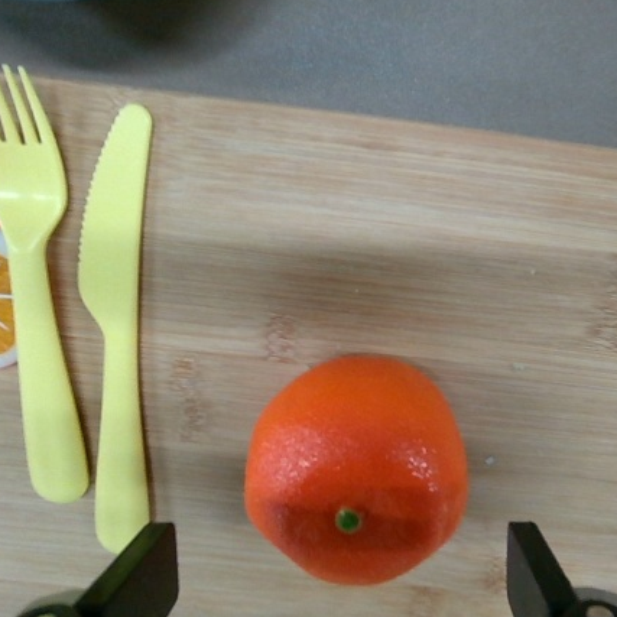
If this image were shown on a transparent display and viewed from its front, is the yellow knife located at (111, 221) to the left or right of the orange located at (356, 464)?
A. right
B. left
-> B.
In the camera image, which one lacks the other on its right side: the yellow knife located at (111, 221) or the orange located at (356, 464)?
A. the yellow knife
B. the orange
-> B.
